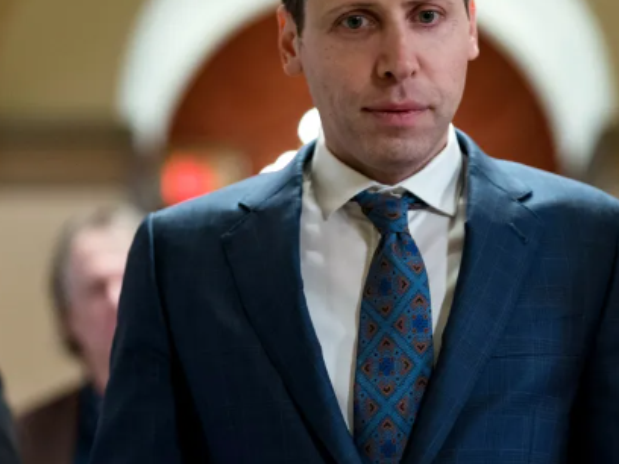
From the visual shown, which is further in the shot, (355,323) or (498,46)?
(498,46)

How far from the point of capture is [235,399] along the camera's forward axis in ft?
7.55

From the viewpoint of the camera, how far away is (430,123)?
89.5 inches

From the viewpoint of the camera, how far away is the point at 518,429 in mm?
2227

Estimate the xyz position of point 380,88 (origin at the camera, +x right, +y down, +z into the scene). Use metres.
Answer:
(0.10, -0.20, 2.27)

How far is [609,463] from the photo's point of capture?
2241 mm

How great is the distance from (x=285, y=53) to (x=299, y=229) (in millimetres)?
294

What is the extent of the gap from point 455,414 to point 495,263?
0.22 metres

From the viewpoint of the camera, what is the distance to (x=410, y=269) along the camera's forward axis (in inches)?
90.2

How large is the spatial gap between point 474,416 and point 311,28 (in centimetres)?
59

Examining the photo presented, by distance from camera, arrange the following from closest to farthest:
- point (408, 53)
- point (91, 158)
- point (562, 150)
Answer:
point (408, 53) → point (91, 158) → point (562, 150)

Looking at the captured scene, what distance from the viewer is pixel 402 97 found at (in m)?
2.25

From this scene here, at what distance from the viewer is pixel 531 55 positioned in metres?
12.7

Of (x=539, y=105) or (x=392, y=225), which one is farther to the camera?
(x=539, y=105)

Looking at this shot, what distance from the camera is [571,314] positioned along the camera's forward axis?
89.8 inches

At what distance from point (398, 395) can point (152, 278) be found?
1.34 feet

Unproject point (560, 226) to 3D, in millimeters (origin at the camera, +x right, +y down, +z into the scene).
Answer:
(357, -8, 2336)

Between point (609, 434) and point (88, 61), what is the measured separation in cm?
845

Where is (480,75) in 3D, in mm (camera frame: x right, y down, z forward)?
(1364, -1255, 13144)

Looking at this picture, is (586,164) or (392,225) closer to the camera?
(392,225)

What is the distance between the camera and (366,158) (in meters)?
2.31

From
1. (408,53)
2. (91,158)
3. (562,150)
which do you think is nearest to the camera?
(408,53)

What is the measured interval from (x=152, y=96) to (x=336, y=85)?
9.57 m
